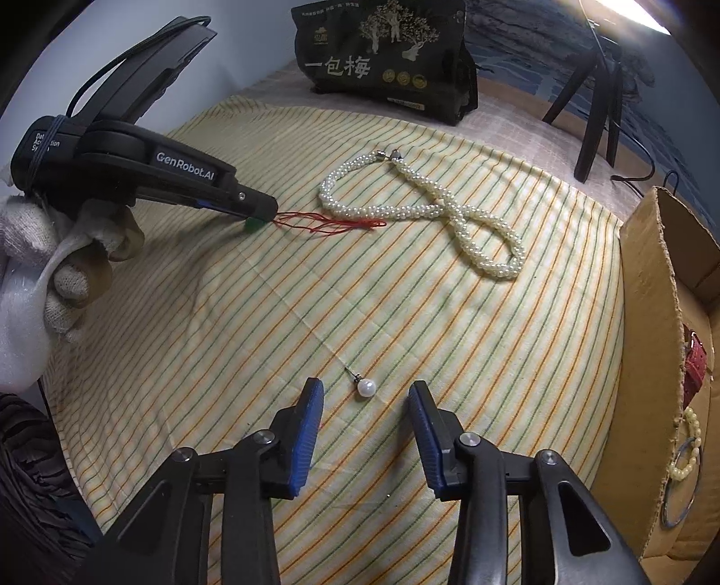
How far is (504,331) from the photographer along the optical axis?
0.439 feet

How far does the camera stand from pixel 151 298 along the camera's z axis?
0.172 metres

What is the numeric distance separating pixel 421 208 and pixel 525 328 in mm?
99

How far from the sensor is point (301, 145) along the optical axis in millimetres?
223

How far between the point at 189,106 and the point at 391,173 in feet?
1.354

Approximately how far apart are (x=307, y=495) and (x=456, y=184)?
21.8cm

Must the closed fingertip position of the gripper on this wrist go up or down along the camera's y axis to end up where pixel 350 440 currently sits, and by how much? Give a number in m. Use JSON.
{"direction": "down", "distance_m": 0.023}

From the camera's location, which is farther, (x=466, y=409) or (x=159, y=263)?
(x=159, y=263)

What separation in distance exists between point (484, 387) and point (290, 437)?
94mm

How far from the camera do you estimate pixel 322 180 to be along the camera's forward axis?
0.648 ft

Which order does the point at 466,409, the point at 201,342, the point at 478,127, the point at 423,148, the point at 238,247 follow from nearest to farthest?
the point at 466,409 < the point at 201,342 < the point at 238,247 < the point at 423,148 < the point at 478,127

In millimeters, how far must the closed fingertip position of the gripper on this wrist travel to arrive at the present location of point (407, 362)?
25

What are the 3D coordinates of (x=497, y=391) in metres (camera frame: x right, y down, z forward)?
(0.066, 0.039, 0.121)

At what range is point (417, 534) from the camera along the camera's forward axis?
9.7 cm

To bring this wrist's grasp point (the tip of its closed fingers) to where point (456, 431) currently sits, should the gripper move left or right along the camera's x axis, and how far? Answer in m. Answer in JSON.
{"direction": "right", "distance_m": 0.030}

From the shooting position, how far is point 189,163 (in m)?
0.091

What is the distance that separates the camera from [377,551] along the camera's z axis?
0.095 meters

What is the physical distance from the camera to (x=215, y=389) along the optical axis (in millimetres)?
138

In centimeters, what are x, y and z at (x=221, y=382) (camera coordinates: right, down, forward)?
(-8.0, 4.0, 13.9)

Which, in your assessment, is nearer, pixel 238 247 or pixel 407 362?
pixel 407 362

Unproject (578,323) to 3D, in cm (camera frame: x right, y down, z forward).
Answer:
(12.9, 0.6, 12.9)

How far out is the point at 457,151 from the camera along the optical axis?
199 millimetres

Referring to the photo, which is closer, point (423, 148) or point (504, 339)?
point (504, 339)

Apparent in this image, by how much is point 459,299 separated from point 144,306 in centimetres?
22.6

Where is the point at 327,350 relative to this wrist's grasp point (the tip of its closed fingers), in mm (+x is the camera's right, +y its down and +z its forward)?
(-19, -17, 11)

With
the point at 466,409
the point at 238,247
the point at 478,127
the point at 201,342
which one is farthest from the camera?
the point at 478,127
